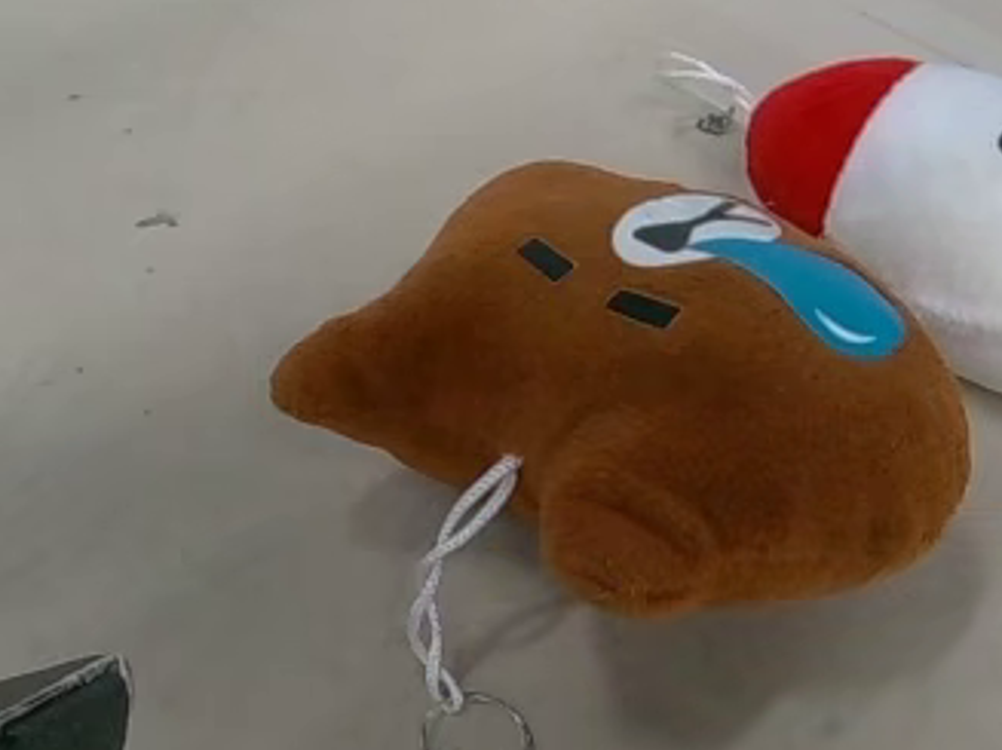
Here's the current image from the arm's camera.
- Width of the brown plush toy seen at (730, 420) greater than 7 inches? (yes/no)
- no
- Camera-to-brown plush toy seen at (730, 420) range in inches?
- Looks like 7 inches.
